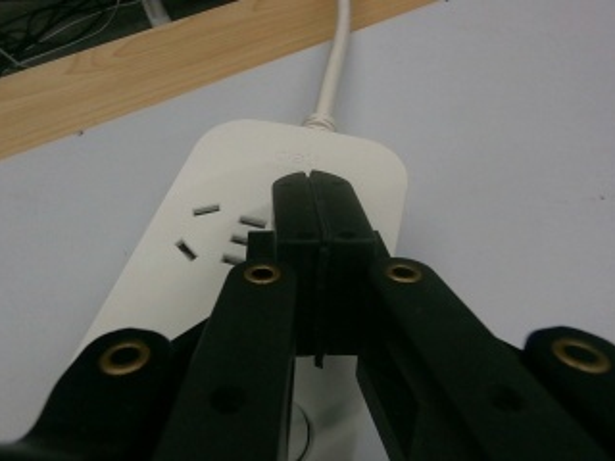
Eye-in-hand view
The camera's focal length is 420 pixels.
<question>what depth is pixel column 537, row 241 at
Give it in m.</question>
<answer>Somewhere near 0.153 m.</answer>
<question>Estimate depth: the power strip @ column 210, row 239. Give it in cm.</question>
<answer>11.1 cm from the camera.</answer>
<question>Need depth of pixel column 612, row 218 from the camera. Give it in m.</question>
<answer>It's 0.158 m away.</answer>
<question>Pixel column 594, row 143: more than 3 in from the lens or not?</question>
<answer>yes</answer>
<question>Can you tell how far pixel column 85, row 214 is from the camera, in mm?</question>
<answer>The camera is 156 mm from pixel column 85, row 214.</answer>
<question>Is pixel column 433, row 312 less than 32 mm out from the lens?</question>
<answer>no</answer>
